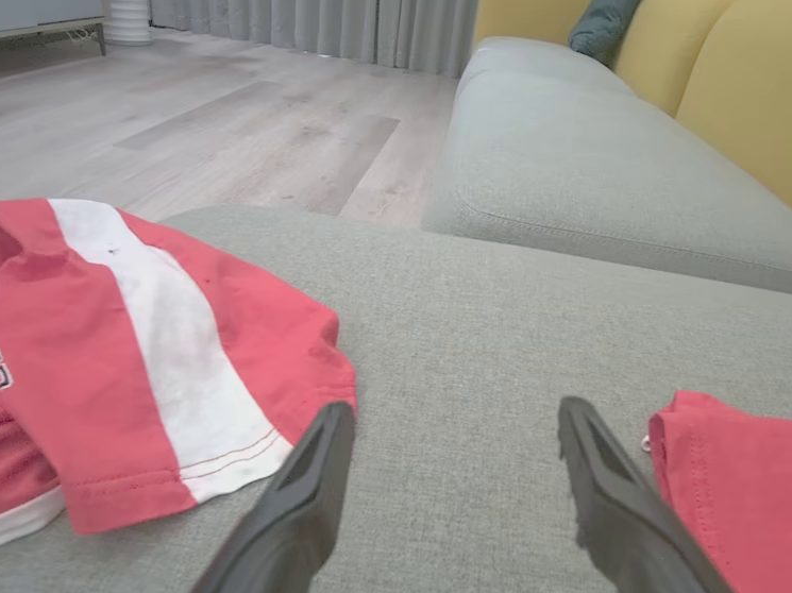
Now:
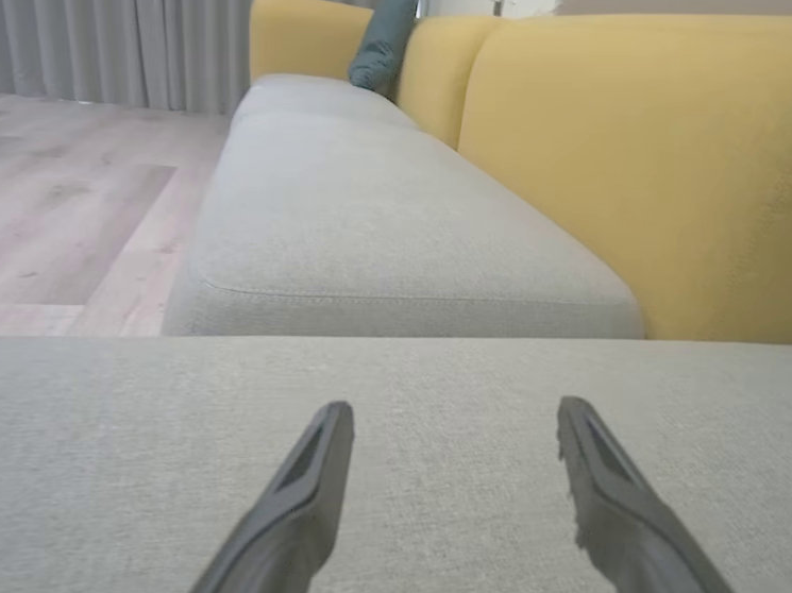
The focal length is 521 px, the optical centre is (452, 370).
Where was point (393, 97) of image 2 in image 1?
[612, 64]
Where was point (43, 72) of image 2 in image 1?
[294, 26]
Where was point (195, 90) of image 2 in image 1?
[418, 51]
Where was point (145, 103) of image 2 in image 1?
[373, 60]
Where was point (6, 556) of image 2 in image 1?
[411, 328]
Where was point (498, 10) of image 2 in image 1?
out of view
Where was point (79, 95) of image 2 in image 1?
[321, 48]
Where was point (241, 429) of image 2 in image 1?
[535, 294]
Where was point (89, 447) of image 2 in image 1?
[440, 284]
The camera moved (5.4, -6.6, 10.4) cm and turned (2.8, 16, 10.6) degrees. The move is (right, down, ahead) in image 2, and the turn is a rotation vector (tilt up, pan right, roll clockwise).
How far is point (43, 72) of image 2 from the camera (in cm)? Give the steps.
Same point in image 1: (294, 26)
Lens distortion: too large to triangulate
Depth by eye ~ 284.9 cm
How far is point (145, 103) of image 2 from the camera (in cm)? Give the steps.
Same point in image 1: (373, 60)
Lens distortion: too large to triangulate
Depth by eye ~ 308.8 cm
